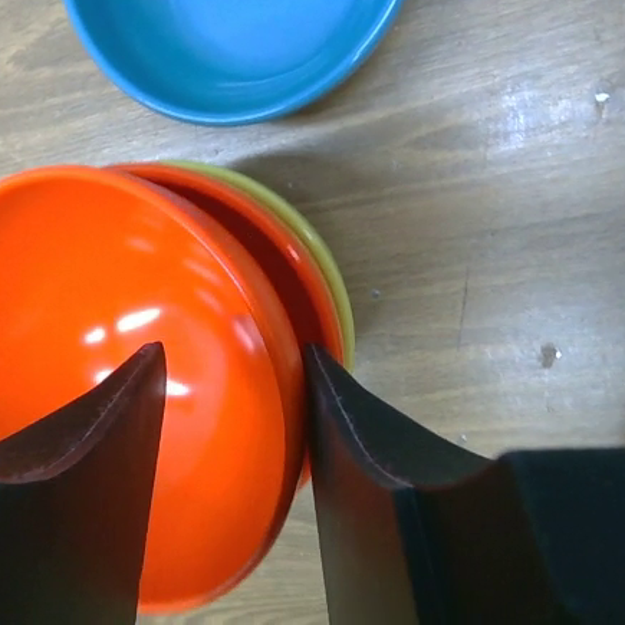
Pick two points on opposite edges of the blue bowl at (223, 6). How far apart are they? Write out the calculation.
Real size: about 9.9 cm
Opposite edges: (76, 30), (384, 30)
Size in pixels = 384 - 76 = 308 px
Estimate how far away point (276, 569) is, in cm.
26.1
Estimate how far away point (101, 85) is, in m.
0.23
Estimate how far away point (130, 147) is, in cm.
23.6
